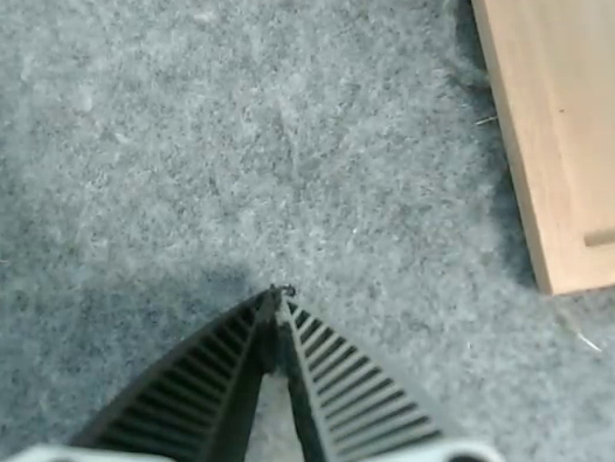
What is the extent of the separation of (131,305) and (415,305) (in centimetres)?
7.3

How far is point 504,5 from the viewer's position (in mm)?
133

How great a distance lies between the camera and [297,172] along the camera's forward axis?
0.14 m

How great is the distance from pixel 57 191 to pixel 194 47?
0.05 metres

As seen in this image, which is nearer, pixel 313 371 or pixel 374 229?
pixel 313 371

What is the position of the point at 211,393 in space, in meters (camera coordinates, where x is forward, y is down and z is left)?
(0.096, 0.029, 0.017)

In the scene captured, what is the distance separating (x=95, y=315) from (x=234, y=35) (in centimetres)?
8.4

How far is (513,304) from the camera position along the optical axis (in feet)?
0.43

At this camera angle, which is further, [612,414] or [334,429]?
[612,414]

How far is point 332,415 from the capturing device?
8.6 centimetres

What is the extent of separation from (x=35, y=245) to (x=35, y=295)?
14 mm

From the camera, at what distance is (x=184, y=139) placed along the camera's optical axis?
14.2 centimetres

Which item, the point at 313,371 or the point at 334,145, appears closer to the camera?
the point at 313,371

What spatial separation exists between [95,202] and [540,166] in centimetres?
11.4

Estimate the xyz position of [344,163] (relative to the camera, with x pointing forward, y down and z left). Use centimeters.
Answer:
(13.8, -1.8, -1.0)

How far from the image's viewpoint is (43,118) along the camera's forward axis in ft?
0.48

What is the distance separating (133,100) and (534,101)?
0.340ft

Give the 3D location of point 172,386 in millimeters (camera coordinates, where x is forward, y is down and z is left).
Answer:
(95, 28, 24)

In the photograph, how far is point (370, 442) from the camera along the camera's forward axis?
0.08 meters

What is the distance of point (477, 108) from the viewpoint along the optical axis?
0.14 m

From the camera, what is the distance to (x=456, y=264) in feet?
0.44
